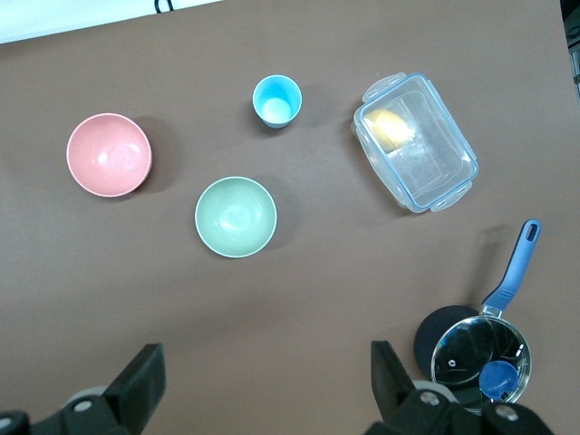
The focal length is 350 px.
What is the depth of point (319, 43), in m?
0.628
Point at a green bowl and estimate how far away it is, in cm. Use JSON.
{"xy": [236, 217], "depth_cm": 62.6}
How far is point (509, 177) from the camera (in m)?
0.654
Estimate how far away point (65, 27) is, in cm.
60.4
